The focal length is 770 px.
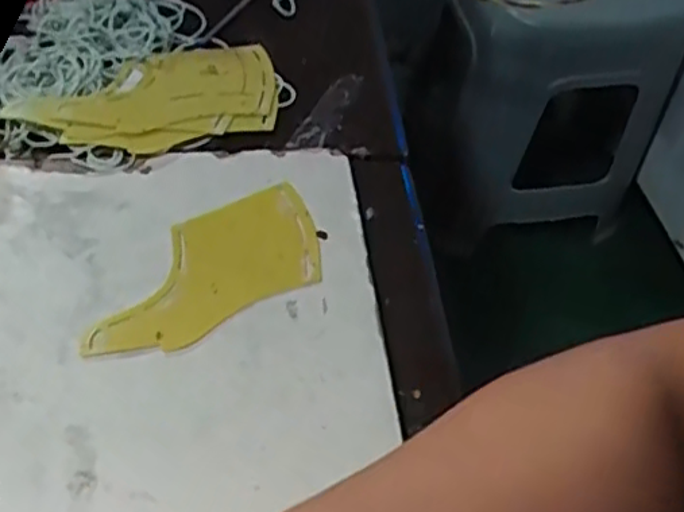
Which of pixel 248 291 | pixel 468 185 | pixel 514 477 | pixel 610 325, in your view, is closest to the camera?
pixel 514 477

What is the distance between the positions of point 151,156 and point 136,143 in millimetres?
12

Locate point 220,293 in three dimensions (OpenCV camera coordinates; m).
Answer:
(-0.067, 0.020, 0.417)

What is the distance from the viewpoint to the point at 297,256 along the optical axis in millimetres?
436

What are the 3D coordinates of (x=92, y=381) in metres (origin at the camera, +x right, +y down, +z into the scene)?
(-0.125, 0.063, 0.379)

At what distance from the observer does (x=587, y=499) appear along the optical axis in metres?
0.288

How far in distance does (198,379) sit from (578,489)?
188 millimetres

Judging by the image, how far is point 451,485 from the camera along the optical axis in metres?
0.285

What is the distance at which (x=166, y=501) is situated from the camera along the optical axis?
0.348m

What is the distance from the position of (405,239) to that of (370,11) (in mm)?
235

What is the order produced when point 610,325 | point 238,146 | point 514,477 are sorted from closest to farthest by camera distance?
point 514,477 → point 238,146 → point 610,325

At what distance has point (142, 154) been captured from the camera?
474 mm

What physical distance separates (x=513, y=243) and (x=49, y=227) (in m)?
1.082

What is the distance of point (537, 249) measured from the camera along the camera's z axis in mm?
1409

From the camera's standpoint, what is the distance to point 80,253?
0.427m

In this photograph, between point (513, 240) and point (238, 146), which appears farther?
point (513, 240)

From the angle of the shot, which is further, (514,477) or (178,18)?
(178,18)

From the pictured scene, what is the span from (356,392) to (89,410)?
0.132 metres

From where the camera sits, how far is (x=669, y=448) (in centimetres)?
30.2

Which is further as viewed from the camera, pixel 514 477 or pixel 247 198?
pixel 247 198

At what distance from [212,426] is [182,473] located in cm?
2.6

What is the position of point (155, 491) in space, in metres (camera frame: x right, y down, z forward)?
(-0.086, 0.109, 0.350)

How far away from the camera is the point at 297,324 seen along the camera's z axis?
1.344 feet
